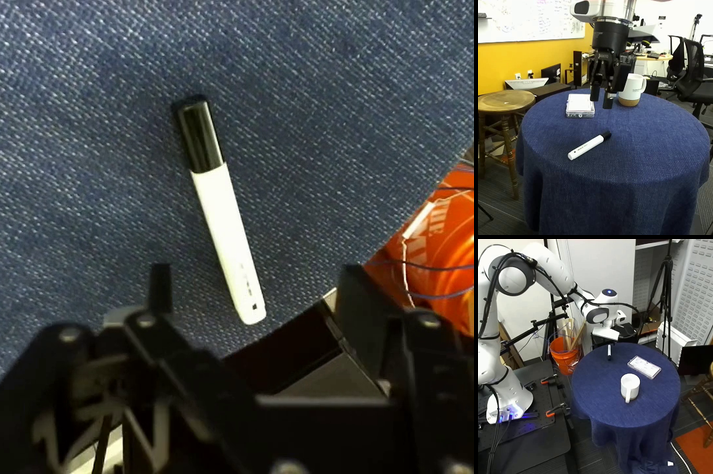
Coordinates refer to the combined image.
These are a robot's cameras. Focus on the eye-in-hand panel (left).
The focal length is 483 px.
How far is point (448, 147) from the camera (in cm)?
27.0
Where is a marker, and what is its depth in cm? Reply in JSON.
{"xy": [221, 217], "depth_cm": 25.8}
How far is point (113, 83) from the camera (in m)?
0.23
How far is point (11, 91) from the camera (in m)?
0.23
